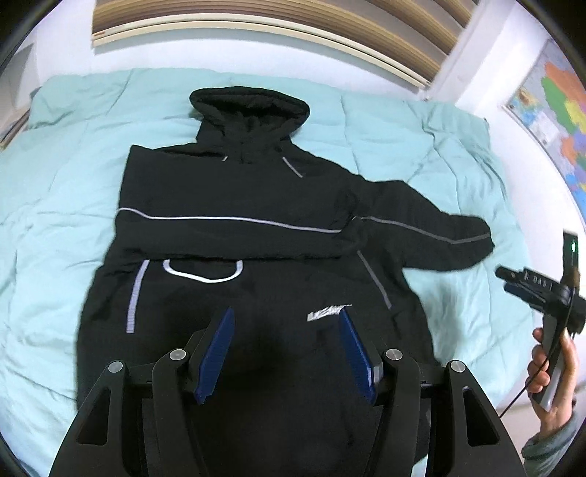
the spot at 212,365 observed depth (metres) ... 0.077
depth of the spot at 343,132 (metres) ... 0.595
Distance (the black hooded jacket at 234,198, the spot at 178,217) (metres) ... 0.095
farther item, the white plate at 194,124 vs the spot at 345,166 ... Not in this picture.
